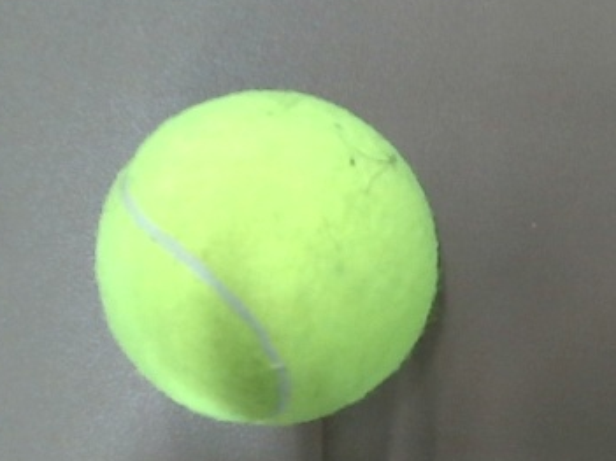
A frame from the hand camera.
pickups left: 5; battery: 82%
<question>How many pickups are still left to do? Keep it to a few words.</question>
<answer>5 pickups</answer>
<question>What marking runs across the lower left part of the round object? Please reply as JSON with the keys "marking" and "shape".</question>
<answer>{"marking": "pale grey seam line", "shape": "curved"}</answer>
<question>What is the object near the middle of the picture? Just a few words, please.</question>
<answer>A tennis ball</answer>
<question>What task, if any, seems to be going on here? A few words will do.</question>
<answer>No clear task; nothing being handled</answer>
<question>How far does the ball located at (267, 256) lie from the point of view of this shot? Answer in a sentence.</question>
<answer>The depth is 11.4 centimetres.</answer>
